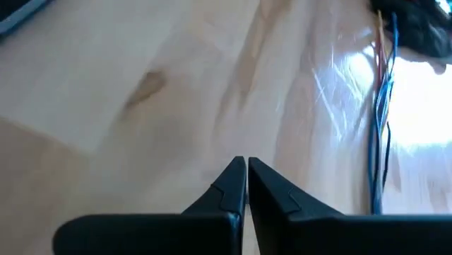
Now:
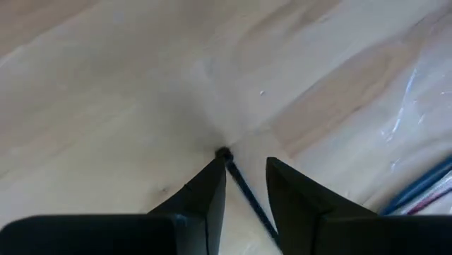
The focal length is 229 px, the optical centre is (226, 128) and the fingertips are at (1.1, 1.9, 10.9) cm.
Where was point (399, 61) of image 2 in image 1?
[310, 87]
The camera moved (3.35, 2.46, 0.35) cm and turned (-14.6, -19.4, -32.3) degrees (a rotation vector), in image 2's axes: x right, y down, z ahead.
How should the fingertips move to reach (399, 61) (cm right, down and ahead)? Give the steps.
In image 1: (310, 87)
Lens distortion: small
With the camera's turn undone = (310, 87) rotated by (14.6, 19.4, 32.3) degrees = (452, 103)
Parallax in x = 452 - 399 = 53 px
Pixels from centre = 452 - 226 = 226 px
Depth = (focal length × move right - pixels from centre × move ahead) / parallax = (229 × 3.35 - 226 × 0.35) / 53 = (767.15 - 79.1) / 53 = 688.05 / 53 = 13.0 cm
Right of the camera ≈ 10.0 cm
Down from the camera ≈ -3.8 cm
From the fingertips = (right, down, depth) - fingertips = (10.0, -3.8, 13.0) - (1.1, 1.9, 10.9) = (8.9, -5.7, 2.1) cm
Between the fingers? no
